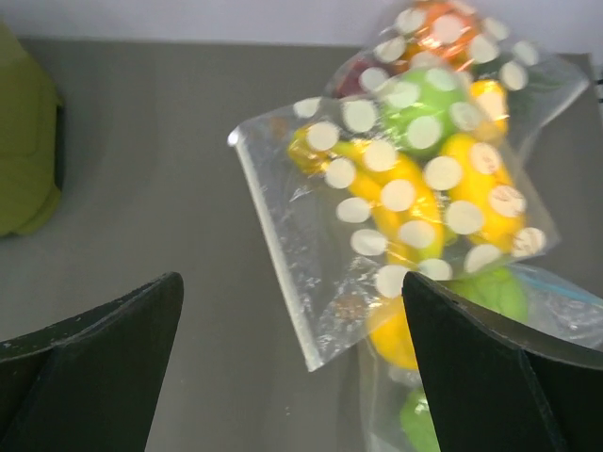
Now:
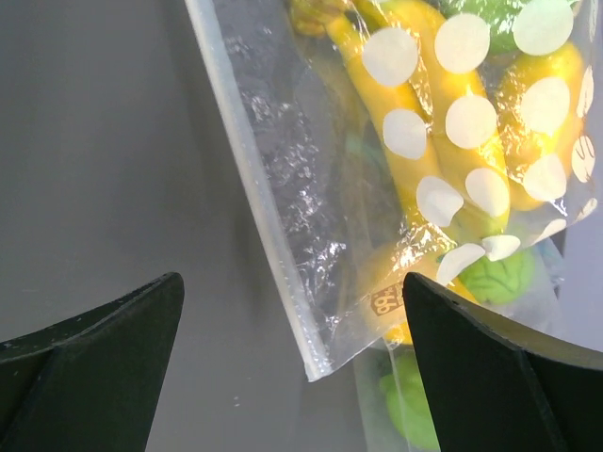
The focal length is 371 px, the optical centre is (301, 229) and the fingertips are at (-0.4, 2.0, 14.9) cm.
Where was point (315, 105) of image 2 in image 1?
[311, 210]
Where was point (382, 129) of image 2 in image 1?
[338, 210]
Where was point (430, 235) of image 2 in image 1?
[367, 263]
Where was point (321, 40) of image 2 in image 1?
[317, 175]
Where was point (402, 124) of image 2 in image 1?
[352, 205]
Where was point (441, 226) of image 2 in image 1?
[374, 256]
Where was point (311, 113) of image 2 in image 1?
[308, 213]
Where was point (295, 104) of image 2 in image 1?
[298, 210]
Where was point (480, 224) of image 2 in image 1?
[414, 255]
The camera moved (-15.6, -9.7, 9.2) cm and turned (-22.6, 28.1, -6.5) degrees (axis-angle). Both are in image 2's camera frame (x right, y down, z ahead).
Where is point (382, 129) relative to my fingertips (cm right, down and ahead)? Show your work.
Same point in image 1: (338, 210)
Lens distortion: small
With the camera's turn undone = (338, 210) rotated by (22.6, -28.1, 6.5) degrees = (151, 34)
Disparity in x = 151 - 382 = -231 px
Pixels from centre = 151 - 301 = -150 px
Depth = (focal length * move right - pixels from centre * move ahead) / disparity = (371 * (-15.6) - (-150) * 9.2) / (-231) = (-5787.6 - (-1380)) / (-231) = -4407.6 / (-231) = 19.1 cm
Right of the camera = (x - centre x) * depth / focal length = (382 - 301) * 19.1 / 371 = 4.2 cm
Down from the camera = (y - centre y) * depth / focal length = (129 - 229) * 19.1 / 371 = -5.1 cm
From the fingertips = (right, down, depth) - fingertips = (4.2, -5.1, 19.1) - (-0.4, 2.0, 14.9) = (4.6, -7.1, 4.2) cm
Would the fingertips close on that exact spot? no
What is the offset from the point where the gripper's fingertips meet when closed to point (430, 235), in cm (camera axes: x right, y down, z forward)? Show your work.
Same point in image 1: (367, 263)
Lens distortion: small
With the camera's turn undone = (367, 263) rotated by (22.6, -28.1, 6.5) degrees = (181, 105)
Disparity in x = 181 - 430 = -249 px
Pixels from centre = 181 - 301 = -120 px
Depth = (focal length * move right - pixels from centre * move ahead) / disparity = (371 * (-15.6) - (-120) * 9.2) / (-249) = (-5787.6 - (-1104)) / (-249) = -4683.6 / (-249) = 18.8 cm
Right of the camera = (x - centre x) * depth / focal length = (430 - 301) * 18.8 / 371 = 6.5 cm
Down from the camera = (y - centre y) * depth / focal length = (235 - 229) * 18.8 / 371 = 0.3 cm
From the fingertips = (right, down, depth) - fingertips = (6.5, 0.3, 18.8) - (-0.4, 2.0, 14.9) = (6.9, -1.7, 3.9) cm
Would the fingertips close on that exact spot? no
